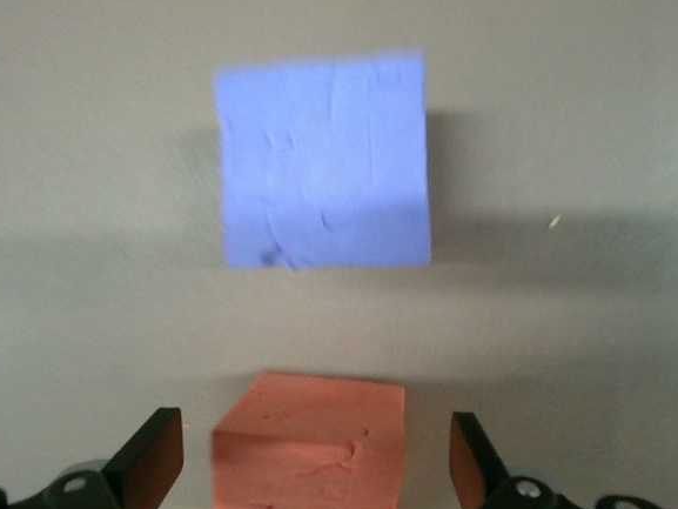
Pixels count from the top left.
<question>Is an orange block visible? True or false?</question>
<answer>True.</answer>
<question>distance point 565,98 and point 76,118
(in centimeters) Round it. Tell me briefly.</question>
<answer>Just about 21 cm.</answer>
<question>For this image, is point 52,153 less than 30 cm away from the camera? True or false?</question>
<answer>True.</answer>
<question>If I'm looking through this camera, how far away is the purple cube in centimeters? Round it. Tell me briefly.</question>
<answer>Close to 13 cm.</answer>
